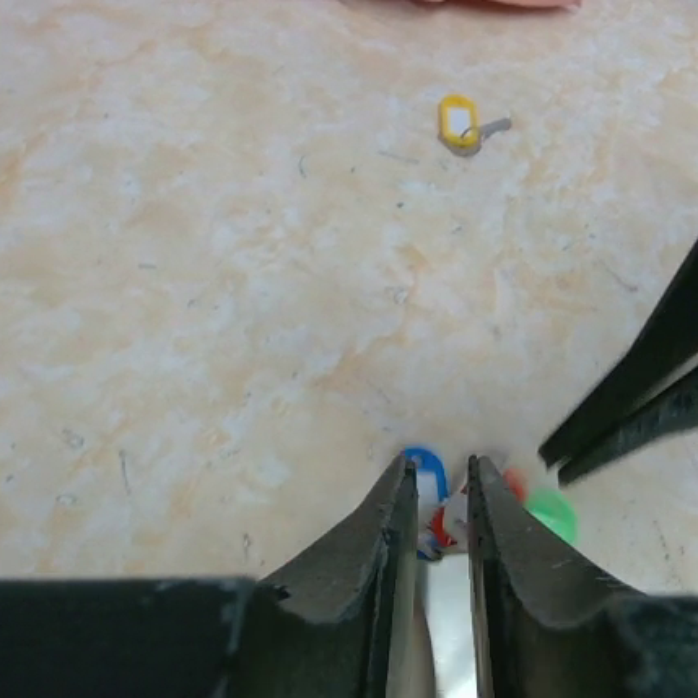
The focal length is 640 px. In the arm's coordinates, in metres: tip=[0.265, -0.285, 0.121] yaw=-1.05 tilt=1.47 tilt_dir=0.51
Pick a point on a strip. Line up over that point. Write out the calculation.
Strip: pixel (451, 682)
Spot straight below the gripper: (406, 602)
Offset right in the image ≈ 0.017 m
Offset up in the image ≈ -0.027 m
Image right, in the arm's axes = (cos(yaw), sin(yaw)) = (cos(-1.05), sin(-1.05)) = (0.498, -0.867)
Image up, in the arm's axes = (-sin(yaw), cos(yaw)) = (0.867, 0.498)
Move = offset right × image right + offset up × image up = 0.017 × (0.498, -0.867) + (-0.027) × (0.867, 0.498) = (-0.015, -0.028) m
Target = tip + move = (0.265, -0.285) + (-0.015, -0.028) = (0.250, -0.313) m
Distance to move = √((-0.015)² + (-0.028)²) = 0.032 m
Lined up to begin with (within 0.02 m)? 0.032 ≥ 0.02, so no
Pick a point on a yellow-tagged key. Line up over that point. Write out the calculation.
Yellow-tagged key: pixel (459, 122)
Spot straight below the gripper: (406, 602)
Offset right in the image ≈ 0.019 m
Offset up in the image ≈ 0.283 m
Image right, in the arm's axes = (cos(yaw), sin(yaw)) = (cos(-1.05), sin(-1.05)) = (0.498, -0.867)
Image up, in the arm's axes = (-sin(yaw), cos(yaw)) = (0.867, 0.498)
Move = offset right × image right + offset up × image up = 0.019 × (0.498, -0.867) + 0.283 × (0.867, 0.498) = (0.255, 0.124) m
Target = tip + move = (0.265, -0.285) + (0.255, 0.124) = (0.520, -0.161) m
Distance to move = √(0.255² + 0.124²) = 0.284 m
Lined up to begin with (within 0.02 m)? 0.284 ≥ 0.02, so no
